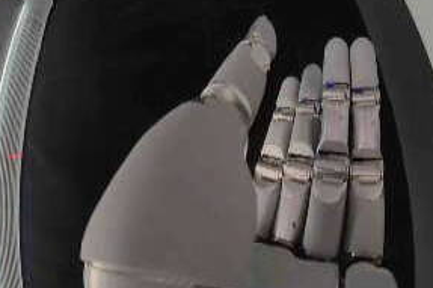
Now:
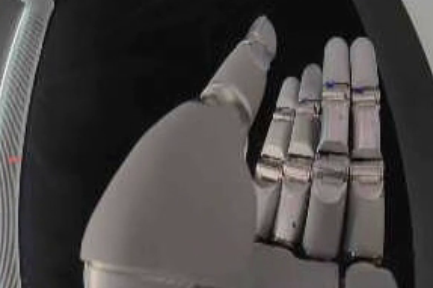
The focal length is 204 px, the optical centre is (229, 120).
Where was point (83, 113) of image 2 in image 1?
[83, 111]
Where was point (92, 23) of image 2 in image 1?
[91, 20]
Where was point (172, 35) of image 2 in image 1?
[171, 31]
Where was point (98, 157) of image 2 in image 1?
[98, 154]
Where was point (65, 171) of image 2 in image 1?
[65, 168]
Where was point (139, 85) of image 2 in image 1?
[138, 81]
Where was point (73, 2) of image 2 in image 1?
out of view
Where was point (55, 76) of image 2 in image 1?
[54, 74]
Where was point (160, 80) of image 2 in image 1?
[160, 76]
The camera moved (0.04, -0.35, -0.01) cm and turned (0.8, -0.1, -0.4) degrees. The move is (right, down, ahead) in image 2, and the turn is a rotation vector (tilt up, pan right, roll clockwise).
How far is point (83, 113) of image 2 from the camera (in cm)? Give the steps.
Same point in image 1: (83, 111)
Lens distortion: too large to triangulate
Estimated depth ≈ 75.0 cm
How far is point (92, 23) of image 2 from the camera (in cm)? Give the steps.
Same point in image 1: (91, 20)
Lens distortion: too large to triangulate
Estimated depth ≈ 89.5 cm
